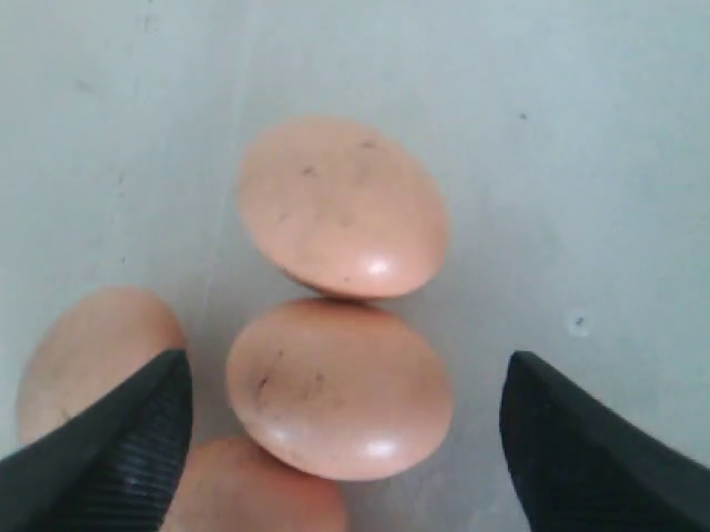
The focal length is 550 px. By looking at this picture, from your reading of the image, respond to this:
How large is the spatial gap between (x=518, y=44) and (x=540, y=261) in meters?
0.064

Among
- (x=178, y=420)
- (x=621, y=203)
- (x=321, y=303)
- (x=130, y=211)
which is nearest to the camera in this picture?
(x=178, y=420)

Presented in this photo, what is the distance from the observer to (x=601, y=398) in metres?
0.153

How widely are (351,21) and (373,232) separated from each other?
0.087 m

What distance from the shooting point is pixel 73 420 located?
0.284 feet

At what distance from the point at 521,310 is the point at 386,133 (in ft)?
0.221

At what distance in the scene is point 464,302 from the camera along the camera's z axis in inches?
6.41

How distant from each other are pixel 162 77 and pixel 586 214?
144 mm

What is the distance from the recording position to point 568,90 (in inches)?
6.27

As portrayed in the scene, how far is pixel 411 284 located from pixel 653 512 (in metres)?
0.072

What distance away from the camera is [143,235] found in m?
0.187

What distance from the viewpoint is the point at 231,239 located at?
0.180 meters

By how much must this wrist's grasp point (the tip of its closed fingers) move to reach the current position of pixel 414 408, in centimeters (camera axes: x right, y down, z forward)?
(1.4, 0.5, 0.3)

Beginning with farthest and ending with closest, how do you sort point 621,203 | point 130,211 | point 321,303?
1. point 130,211
2. point 621,203
3. point 321,303

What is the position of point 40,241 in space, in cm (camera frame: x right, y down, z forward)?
(-11.1, -0.1, 19.5)

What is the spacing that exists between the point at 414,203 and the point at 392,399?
44mm

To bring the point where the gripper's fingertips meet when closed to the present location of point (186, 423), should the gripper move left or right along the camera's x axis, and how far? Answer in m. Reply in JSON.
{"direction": "left", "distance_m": 0.034}

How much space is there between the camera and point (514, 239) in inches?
6.31

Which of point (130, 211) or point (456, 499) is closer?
point (456, 499)

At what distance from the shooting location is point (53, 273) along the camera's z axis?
0.193 metres

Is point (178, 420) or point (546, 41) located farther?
point (546, 41)

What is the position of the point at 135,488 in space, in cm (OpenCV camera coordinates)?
(-3.6, 4.0, 9.1)

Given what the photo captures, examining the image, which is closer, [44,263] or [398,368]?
[398,368]

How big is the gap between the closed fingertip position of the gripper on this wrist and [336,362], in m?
0.006

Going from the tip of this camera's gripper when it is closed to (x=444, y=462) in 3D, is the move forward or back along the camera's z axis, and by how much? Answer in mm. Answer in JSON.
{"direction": "forward", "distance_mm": 42}

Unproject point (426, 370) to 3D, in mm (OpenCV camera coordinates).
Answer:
(17, 30, 129)

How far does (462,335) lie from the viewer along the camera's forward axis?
162mm
